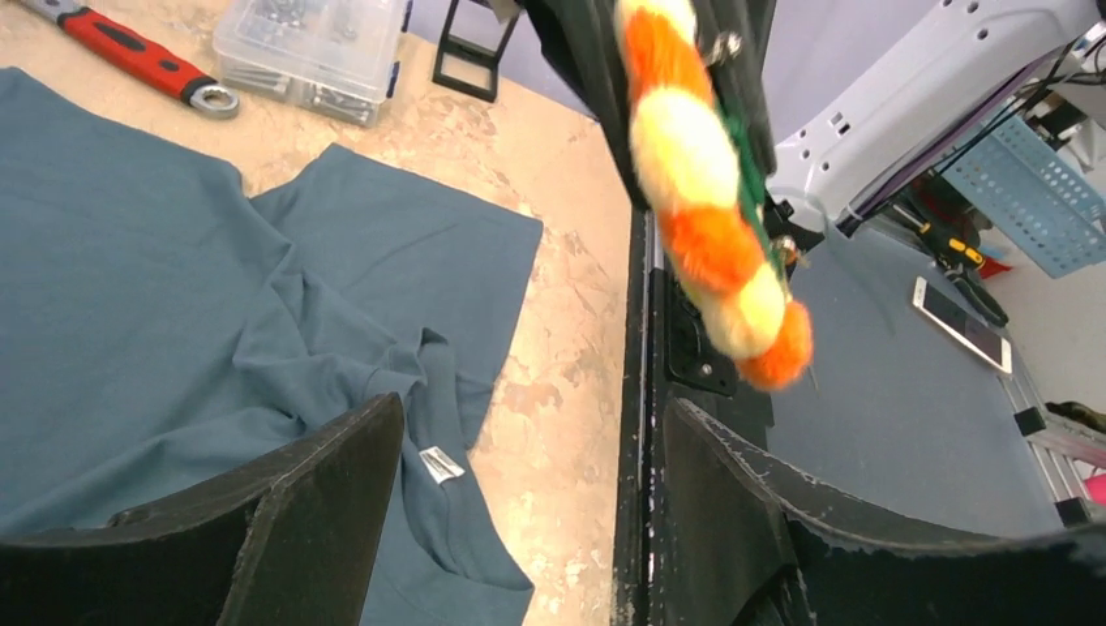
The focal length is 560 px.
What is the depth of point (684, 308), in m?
0.535
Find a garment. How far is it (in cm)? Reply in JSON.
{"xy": [217, 313], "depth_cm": 35.7}
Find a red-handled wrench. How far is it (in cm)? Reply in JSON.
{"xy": [128, 51], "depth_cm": 43.3}
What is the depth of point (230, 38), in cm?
45.2
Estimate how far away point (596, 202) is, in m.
0.596
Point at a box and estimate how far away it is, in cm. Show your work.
Position in the image: (305, 51)
Edges: (218, 63), (398, 63)
Apparent span = 398 - 218 = 180 px
True span ≈ 14.6 cm
Depth = focal length × true span / apparent span = 560 × 14.6 / 180 = 45.4 cm
